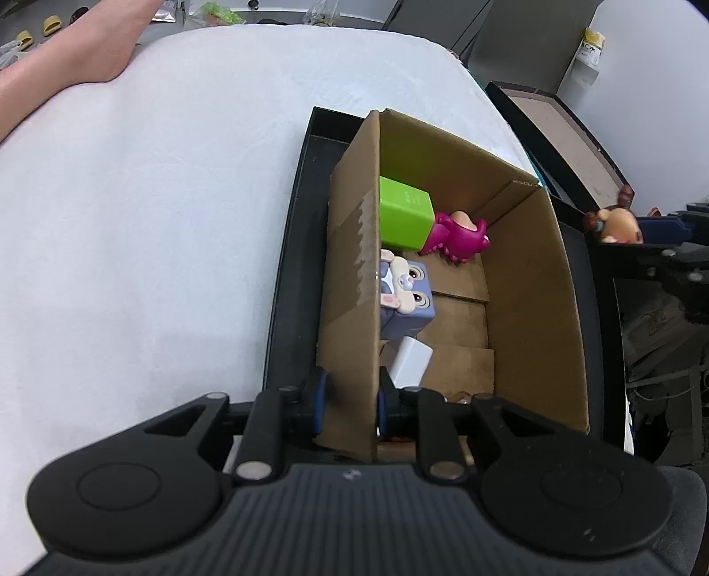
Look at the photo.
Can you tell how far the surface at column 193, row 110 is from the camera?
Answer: 0.265 m.
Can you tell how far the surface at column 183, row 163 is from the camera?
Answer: 0.245 m.
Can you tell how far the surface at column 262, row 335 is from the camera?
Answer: 0.225 m.
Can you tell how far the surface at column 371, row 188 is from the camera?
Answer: 0.160 m.
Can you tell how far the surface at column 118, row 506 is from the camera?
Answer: 0.040 m.
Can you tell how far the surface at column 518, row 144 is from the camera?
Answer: 0.415 m.
